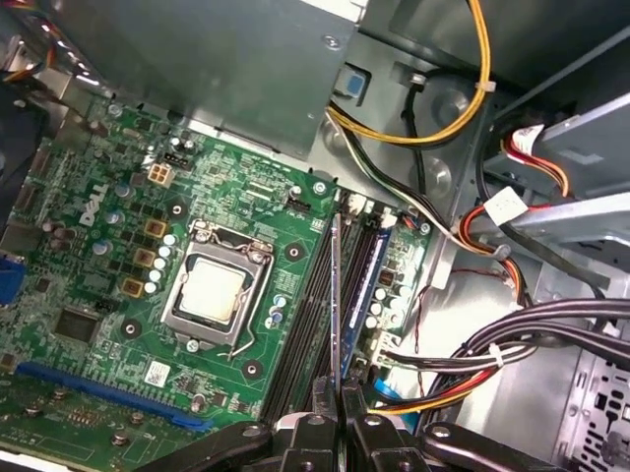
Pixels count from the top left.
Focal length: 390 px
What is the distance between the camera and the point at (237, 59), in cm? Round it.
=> 15cm
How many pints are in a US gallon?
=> Eight pints.
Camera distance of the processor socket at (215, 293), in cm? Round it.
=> 23cm
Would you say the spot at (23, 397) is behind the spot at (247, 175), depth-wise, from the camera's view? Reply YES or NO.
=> NO
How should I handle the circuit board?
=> Ground yourself against static first and hold it only by its edges.
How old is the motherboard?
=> Can't tell from the photo.
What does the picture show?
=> The inside of an open metal computer case, with a green circuit board, bundles of colored cables and a dark gripper at the bottom edge.
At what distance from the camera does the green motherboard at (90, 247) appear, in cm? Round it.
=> 23cm
